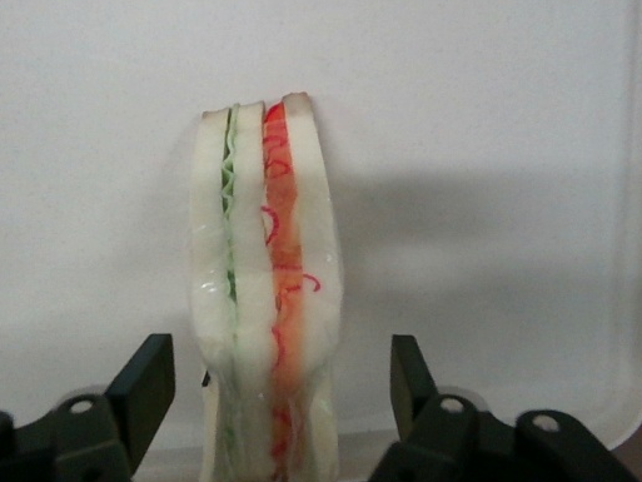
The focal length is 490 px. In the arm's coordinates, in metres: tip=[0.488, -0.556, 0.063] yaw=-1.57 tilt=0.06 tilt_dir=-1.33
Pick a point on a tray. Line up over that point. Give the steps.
Tray: at (477, 39)
Where the gripper would land: (285, 351)
Gap right in the picture ≈ 0.083 m
Gap up in the picture ≈ 0.111 m
Picture right, in the arm's axes = (cos(yaw), sin(yaw)) = (cos(-1.57), sin(-1.57)) = (0.001, -1.000)
Picture up, in the arm's axes = (-sin(yaw), cos(yaw)) = (1.000, 0.001)
Move = gap right · picture right + gap up · picture up = 0.083 · (0.001, -1.000) + 0.111 · (1.000, 0.001) = (0.111, -0.083) m
Goal = tip + move = (0.488, -0.556) + (0.111, -0.083) = (0.599, -0.639) m
Distance to move = √(0.111² + (-0.083)²) = 0.139 m
Lined up already (within 0.02 m)? 0.139 ≥ 0.02, so no
